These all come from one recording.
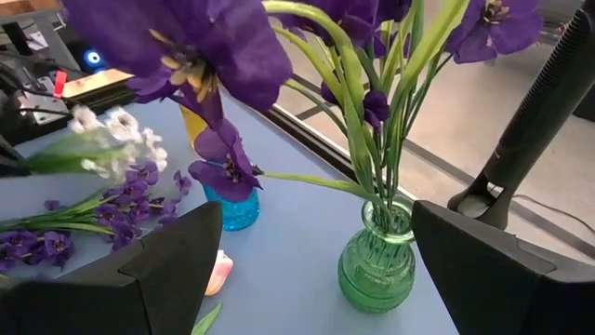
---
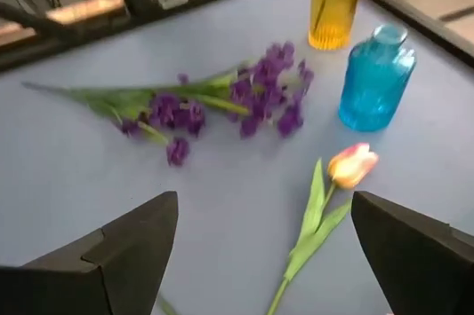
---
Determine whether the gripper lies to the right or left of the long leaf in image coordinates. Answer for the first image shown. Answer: right
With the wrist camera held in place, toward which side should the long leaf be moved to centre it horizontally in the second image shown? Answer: left
